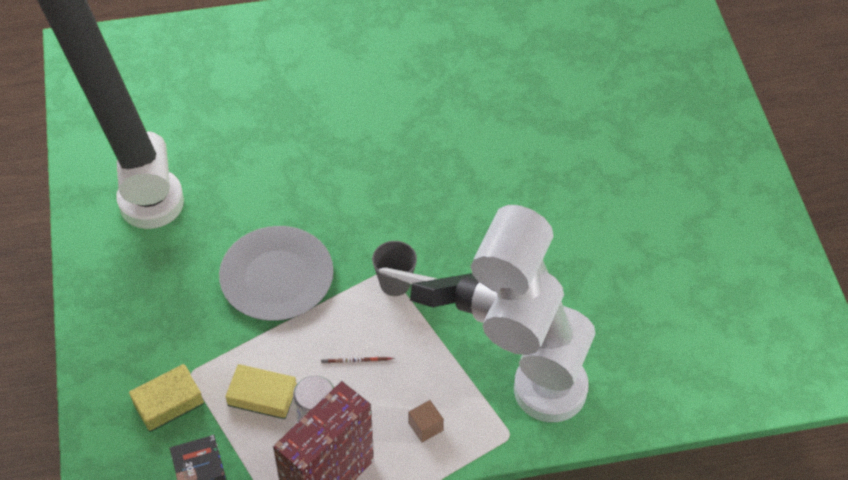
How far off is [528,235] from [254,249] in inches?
25.24

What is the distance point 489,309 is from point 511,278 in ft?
0.28

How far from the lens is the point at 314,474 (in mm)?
2033

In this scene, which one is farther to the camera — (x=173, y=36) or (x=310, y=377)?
(x=173, y=36)

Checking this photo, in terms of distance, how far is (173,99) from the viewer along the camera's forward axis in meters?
2.65

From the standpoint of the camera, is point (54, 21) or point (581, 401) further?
point (581, 401)

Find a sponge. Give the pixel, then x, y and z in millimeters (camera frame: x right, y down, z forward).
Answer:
(261,391), at (-266, 248, 2246)

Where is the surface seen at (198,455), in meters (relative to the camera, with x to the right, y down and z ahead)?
(-0.341, 0.326, 2.077)

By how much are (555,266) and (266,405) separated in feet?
1.88

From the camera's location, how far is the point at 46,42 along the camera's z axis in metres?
2.74

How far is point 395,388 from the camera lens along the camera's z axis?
2.29m

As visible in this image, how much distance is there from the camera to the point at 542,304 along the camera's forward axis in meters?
2.02

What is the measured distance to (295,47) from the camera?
8.976 ft

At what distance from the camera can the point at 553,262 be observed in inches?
96.03

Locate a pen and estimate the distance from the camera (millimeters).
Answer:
(356, 359), 2310 millimeters

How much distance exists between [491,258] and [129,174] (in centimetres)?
73.7

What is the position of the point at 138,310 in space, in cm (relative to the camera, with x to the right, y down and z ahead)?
(-49.4, 12.2, 237.5)

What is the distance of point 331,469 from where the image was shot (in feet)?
6.82
